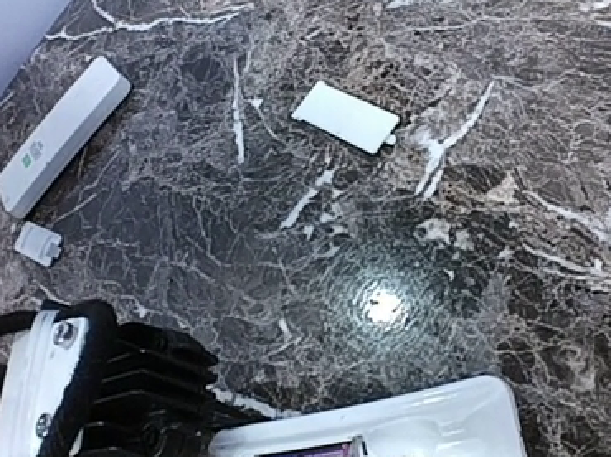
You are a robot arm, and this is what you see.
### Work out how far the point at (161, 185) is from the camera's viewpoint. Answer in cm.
Maybe 34.3 cm.

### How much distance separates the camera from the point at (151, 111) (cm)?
That's 38.1 cm.

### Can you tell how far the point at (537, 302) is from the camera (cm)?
Its depth is about 21.3 cm.

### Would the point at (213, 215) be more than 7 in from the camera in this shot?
yes

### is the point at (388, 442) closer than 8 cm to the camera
no

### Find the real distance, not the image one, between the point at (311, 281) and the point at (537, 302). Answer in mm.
Approximately 105 mm.

